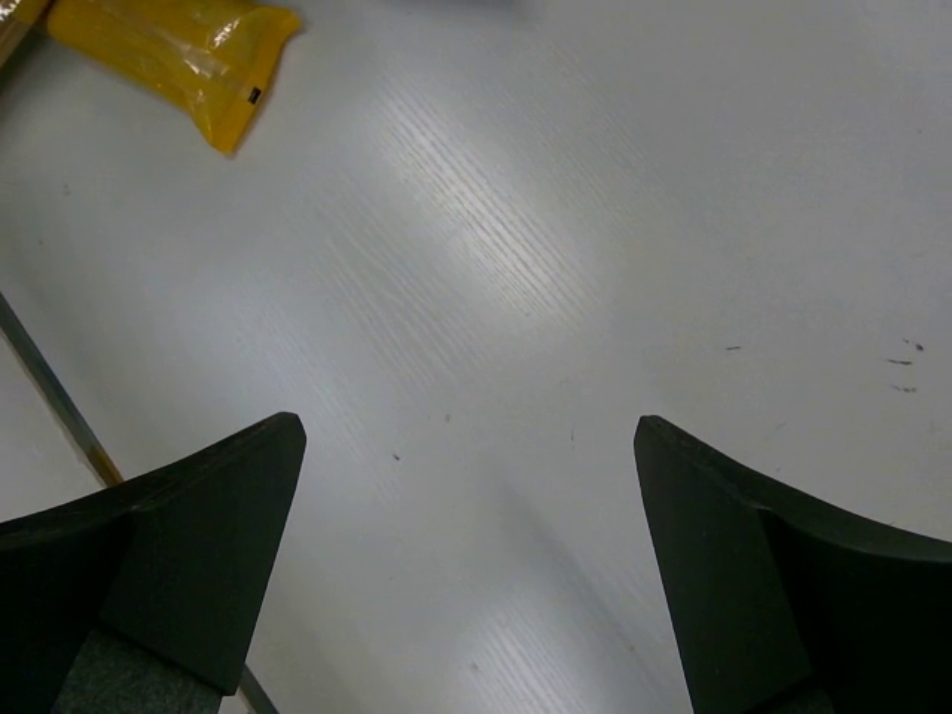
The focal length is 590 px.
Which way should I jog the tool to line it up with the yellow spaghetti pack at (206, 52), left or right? left
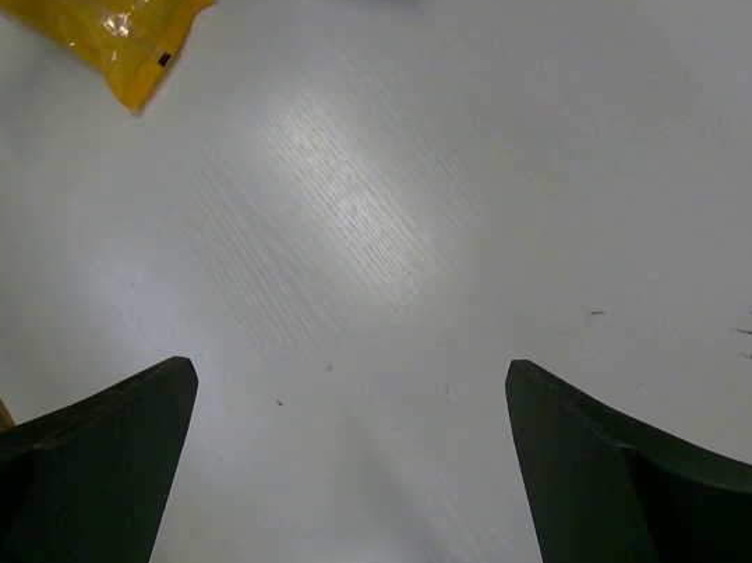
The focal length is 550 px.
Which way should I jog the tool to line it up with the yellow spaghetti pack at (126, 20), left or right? left
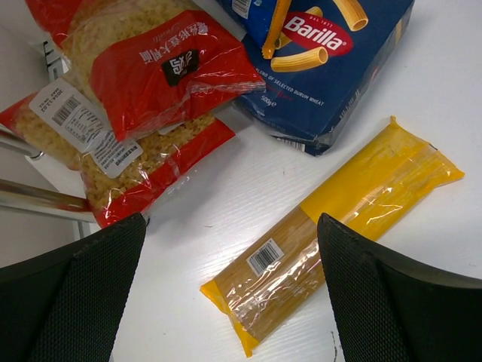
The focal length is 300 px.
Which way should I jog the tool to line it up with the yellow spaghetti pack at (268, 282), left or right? right
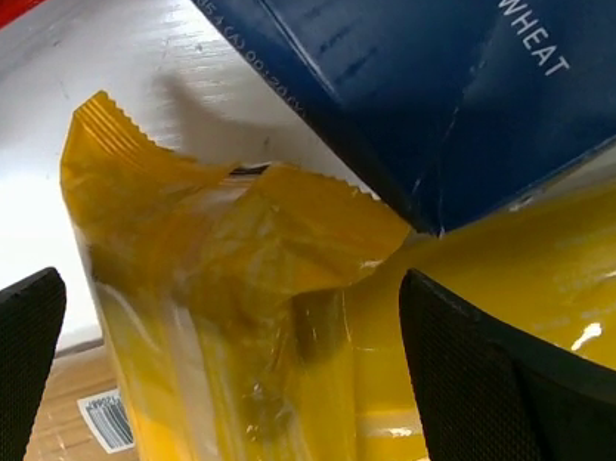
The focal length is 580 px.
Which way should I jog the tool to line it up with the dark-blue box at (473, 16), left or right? right
